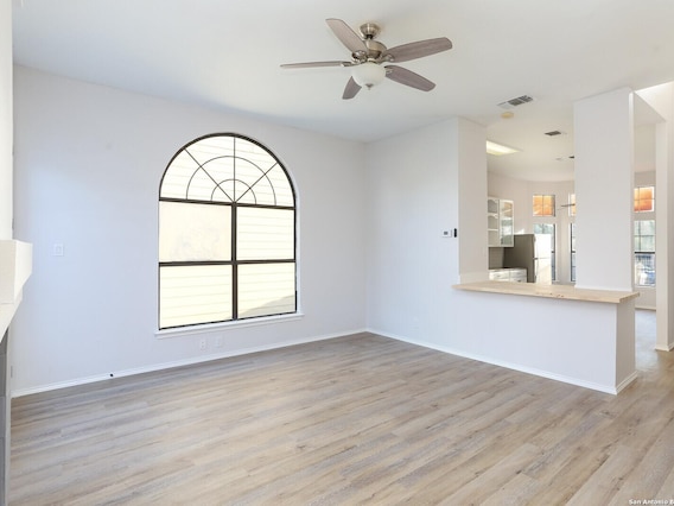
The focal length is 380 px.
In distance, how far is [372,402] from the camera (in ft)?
10.8

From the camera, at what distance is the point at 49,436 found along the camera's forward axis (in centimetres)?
280

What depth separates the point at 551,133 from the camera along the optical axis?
5199 millimetres

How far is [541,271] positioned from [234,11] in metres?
8.05

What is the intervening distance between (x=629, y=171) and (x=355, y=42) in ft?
10.2

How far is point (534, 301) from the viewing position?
3.95 m

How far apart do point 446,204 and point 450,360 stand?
192cm

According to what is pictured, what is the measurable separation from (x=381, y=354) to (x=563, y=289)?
2.19 meters

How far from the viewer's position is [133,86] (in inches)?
154

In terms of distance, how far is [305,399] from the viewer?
337cm

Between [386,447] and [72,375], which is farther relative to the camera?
[72,375]

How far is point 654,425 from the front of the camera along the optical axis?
8.88 feet

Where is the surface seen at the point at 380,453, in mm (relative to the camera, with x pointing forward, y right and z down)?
(2472, 286, 1304)

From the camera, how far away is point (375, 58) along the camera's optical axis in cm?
259

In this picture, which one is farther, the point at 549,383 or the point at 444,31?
the point at 549,383

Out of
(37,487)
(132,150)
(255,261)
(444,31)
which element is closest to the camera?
(37,487)

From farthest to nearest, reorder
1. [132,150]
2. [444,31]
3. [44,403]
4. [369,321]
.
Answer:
1. [369,321]
2. [132,150]
3. [44,403]
4. [444,31]

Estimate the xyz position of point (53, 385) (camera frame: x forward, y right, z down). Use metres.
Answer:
(3.67, -2.64, 1.24)

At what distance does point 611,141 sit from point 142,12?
432 centimetres

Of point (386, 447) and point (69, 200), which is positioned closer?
point (386, 447)

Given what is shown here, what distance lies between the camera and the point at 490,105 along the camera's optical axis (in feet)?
13.9

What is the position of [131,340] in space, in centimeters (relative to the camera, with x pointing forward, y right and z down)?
(409, -215, 92)

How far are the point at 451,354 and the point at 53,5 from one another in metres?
4.88
